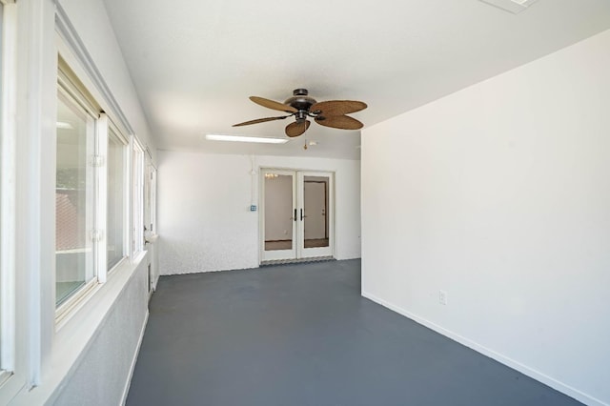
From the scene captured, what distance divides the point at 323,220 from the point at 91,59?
19.9 feet

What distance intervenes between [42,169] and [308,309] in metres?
3.40

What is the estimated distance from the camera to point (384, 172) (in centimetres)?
396

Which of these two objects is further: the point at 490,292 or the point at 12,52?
the point at 490,292

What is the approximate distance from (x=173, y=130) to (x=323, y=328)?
3237 mm

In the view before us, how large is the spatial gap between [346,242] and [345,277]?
1.70 m

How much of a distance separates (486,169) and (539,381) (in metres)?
1.66

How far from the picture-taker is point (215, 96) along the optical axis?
300 cm

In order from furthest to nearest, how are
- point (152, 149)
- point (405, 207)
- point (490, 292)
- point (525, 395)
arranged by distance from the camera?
point (152, 149) > point (405, 207) > point (490, 292) > point (525, 395)

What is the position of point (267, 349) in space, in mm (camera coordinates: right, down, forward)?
(-343, 1335, 2824)

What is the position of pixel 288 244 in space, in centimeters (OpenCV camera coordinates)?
(-37, 93, 695)

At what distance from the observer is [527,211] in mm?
2377

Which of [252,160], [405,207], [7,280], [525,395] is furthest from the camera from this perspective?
[252,160]

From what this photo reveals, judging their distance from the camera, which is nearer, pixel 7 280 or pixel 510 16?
pixel 7 280

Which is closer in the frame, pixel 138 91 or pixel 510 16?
pixel 510 16

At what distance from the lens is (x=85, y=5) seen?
1.31 meters

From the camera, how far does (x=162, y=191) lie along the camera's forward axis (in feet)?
18.8

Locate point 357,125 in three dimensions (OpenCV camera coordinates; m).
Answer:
(0.49, -0.72, 2.88)

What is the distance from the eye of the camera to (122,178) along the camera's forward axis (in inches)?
99.5

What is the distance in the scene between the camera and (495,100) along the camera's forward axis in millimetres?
2609

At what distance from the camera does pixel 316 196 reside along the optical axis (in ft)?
23.4

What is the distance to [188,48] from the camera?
2.09m

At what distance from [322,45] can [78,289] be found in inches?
79.3
